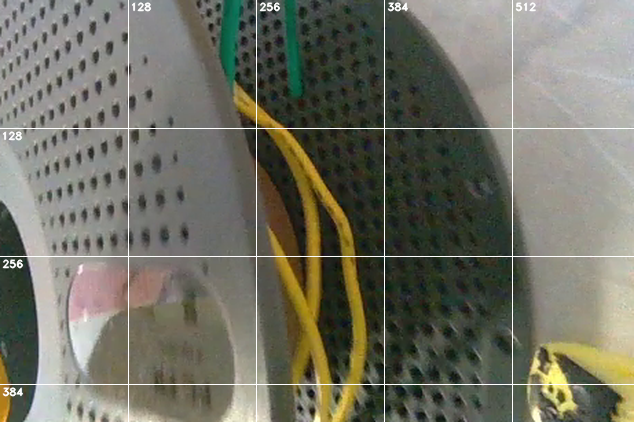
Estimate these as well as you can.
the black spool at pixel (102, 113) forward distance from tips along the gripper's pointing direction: 1 cm
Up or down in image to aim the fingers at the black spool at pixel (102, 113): up
